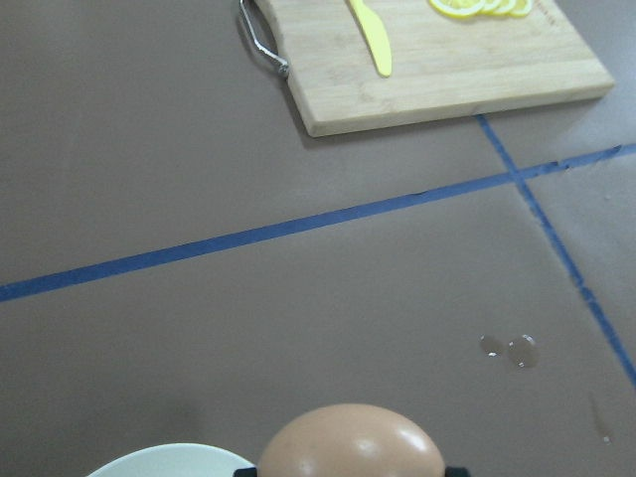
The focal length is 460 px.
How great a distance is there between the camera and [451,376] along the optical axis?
0.297 meters

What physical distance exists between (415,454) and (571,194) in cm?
33.4

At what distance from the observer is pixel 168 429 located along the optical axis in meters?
0.248

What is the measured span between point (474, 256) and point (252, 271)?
0.543 feet

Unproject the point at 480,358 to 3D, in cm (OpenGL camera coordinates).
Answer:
(10.8, -7.8, -30.8)

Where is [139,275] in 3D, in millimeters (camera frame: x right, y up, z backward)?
(-109, -21, -282)

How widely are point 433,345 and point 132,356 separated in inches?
7.32

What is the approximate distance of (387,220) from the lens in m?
0.342

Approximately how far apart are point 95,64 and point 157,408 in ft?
0.845

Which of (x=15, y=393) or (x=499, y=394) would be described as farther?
(x=499, y=394)

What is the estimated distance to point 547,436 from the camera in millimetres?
294

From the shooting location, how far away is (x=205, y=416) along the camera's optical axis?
0.254 m

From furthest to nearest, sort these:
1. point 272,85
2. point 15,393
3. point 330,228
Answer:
point 272,85
point 330,228
point 15,393

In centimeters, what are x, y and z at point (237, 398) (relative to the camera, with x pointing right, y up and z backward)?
(-4.6, -9.0, -26.2)

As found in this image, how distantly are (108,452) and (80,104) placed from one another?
23.3 centimetres

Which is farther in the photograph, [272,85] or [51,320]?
[272,85]

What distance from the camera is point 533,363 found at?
0.315 m

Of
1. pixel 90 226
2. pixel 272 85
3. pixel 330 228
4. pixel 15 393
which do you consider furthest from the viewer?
pixel 272 85

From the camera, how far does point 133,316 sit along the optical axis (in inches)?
10.64

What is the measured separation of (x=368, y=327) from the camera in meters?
0.300

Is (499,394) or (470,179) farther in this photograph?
(470,179)

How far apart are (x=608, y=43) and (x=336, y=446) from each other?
0.578 m

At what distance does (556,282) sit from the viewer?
352 mm
